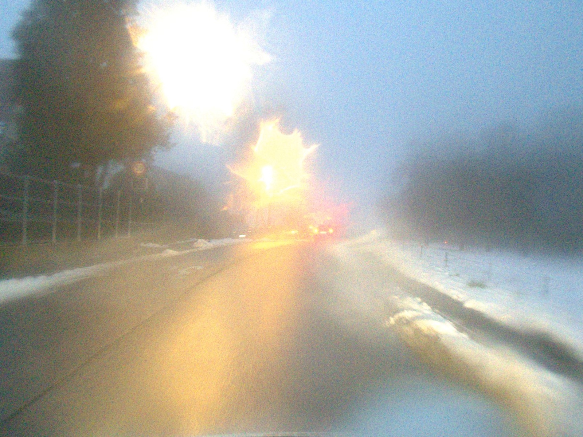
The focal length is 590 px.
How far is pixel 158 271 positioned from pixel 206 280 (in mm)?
2451

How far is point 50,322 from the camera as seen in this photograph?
27.0 feet

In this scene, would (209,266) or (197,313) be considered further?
(209,266)

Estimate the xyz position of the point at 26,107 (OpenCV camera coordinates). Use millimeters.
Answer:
(-10613, -4227, 23348)

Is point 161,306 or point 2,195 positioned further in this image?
point 2,195

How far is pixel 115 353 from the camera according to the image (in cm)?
650

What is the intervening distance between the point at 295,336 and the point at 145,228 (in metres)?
25.1

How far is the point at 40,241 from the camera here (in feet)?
56.7

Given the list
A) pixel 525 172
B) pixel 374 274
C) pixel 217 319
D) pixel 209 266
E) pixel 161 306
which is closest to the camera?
pixel 217 319

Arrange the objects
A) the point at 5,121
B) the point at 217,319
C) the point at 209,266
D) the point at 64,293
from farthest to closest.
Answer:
the point at 5,121, the point at 209,266, the point at 64,293, the point at 217,319

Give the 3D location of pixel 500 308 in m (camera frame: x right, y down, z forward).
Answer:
(3.09, 1.27, 8.77)

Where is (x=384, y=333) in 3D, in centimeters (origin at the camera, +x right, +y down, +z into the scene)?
(122, 145, 780)

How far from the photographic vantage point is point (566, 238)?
122ft

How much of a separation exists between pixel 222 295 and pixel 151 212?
2193 cm

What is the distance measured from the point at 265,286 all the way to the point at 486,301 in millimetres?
5020

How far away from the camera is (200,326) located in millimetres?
8095

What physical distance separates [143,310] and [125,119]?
56.4 feet

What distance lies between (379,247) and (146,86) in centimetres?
1229

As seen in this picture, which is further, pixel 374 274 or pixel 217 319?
pixel 374 274

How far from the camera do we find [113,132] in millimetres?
24683

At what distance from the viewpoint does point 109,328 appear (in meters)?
7.90

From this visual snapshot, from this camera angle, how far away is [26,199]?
16.2 meters

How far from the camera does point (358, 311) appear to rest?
30.9 feet
